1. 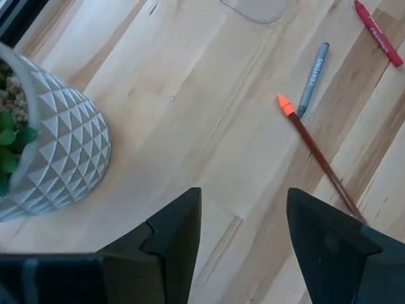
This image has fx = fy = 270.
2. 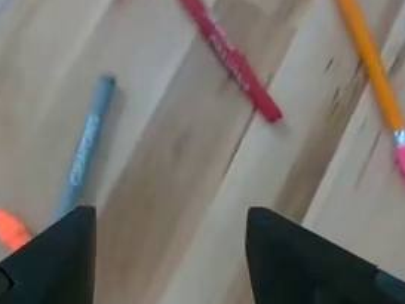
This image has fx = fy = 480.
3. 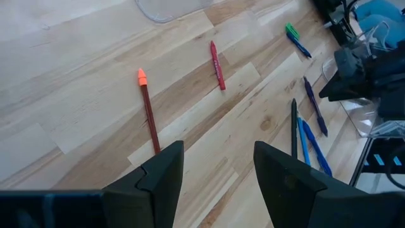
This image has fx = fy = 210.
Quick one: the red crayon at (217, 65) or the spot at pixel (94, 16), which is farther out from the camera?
Given the spot at pixel (94, 16) and the red crayon at (217, 65), the farther one from the lens is the red crayon at (217, 65).
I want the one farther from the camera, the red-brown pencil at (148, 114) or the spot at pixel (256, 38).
Out of the red-brown pencil at (148, 114) and the spot at pixel (256, 38), the one further from the camera is the spot at pixel (256, 38).
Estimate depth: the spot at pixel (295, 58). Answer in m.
The range from the camera to the spot at pixel (295, 58) is 0.463 m.
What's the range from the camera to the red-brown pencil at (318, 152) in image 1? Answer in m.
The distance between the camera and the red-brown pencil at (318, 152) in image 1 comes out to 0.276 m.
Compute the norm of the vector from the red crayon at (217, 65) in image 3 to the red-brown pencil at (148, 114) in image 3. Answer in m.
The direct distance between the red crayon at (217, 65) in image 3 and the red-brown pencil at (148, 114) in image 3 works out to 0.145 m.
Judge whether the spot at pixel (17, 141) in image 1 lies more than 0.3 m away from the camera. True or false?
False
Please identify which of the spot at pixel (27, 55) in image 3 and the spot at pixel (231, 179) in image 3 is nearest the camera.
Of the two, the spot at pixel (27, 55) in image 3 and the spot at pixel (231, 179) in image 3, the one nearest the camera is the spot at pixel (27, 55) in image 3.
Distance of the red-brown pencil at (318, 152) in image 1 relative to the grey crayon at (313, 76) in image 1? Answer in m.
The distance from the grey crayon at (313, 76) in image 1 to the red-brown pencil at (318, 152) in image 1 is 0.082 m.
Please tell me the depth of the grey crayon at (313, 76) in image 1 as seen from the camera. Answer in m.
The range from the camera to the grey crayon at (313, 76) in image 1 is 0.284 m.
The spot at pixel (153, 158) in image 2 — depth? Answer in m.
From where the picture was taken, the spot at pixel (153, 158) in image 2 is about 0.224 m away.
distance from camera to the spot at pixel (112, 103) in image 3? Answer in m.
The camera sees the spot at pixel (112, 103) in image 3 at a depth of 0.257 m.
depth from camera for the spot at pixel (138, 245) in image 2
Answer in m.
The scene depth at the spot at pixel (138, 245) in image 2 is 0.218 m.
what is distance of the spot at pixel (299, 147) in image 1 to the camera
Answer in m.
The camera sees the spot at pixel (299, 147) in image 1 at a depth of 0.281 m.
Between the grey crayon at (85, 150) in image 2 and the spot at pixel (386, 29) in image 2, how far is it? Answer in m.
The spot at pixel (386, 29) in image 2 and the grey crayon at (85, 150) in image 2 are 0.168 m apart.
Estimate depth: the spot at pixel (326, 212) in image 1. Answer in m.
Measured from the camera, the spot at pixel (326, 212) in image 1 is 0.079 m away.
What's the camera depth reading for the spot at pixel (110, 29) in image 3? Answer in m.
The spot at pixel (110, 29) in image 3 sits 0.274 m from the camera.
